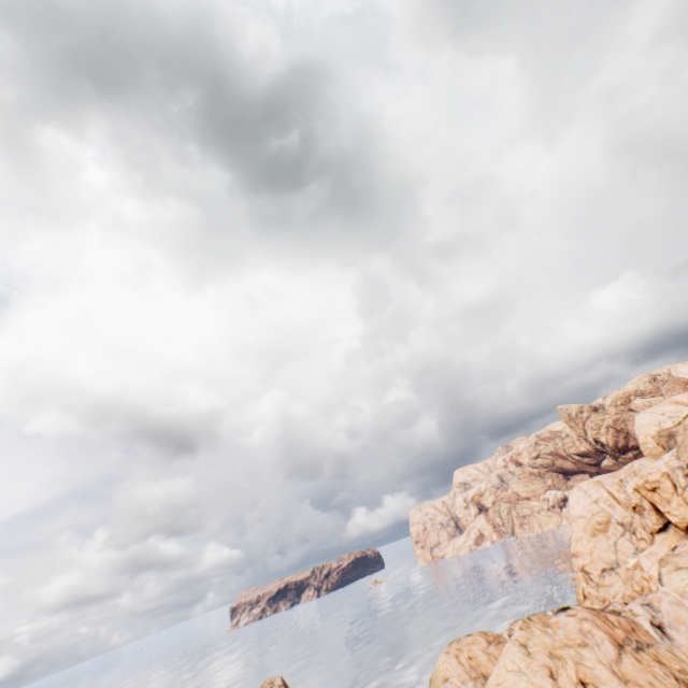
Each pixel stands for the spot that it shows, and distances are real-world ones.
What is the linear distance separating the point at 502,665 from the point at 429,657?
207 ft

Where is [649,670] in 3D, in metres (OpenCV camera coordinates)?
(17.32, 18.48, 19.48)

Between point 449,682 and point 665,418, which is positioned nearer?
point 449,682

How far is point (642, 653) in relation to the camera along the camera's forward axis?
2036 cm

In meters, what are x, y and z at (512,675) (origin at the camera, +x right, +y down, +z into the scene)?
(10.26, 20.22, 20.97)

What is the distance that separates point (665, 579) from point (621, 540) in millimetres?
46140

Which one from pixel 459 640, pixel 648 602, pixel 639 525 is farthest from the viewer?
pixel 639 525

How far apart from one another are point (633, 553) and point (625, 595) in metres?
14.6

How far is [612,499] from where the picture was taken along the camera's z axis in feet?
218

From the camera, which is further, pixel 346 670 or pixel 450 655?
pixel 346 670

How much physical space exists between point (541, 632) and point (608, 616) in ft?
15.1

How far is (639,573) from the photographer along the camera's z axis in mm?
49969

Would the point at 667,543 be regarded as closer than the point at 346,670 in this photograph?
Yes

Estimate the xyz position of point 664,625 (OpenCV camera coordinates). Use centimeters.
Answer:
(2067, 1811, 2216)

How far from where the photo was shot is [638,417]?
73.1 metres

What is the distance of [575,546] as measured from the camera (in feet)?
230

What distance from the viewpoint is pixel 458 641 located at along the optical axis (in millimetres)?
44562

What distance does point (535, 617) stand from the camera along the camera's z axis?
78.6ft

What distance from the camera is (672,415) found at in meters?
68.3

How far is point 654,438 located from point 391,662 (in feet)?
226

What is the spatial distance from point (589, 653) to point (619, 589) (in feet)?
151

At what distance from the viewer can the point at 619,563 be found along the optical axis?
2464 inches

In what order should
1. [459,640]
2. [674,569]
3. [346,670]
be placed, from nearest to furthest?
1. [674,569]
2. [459,640]
3. [346,670]
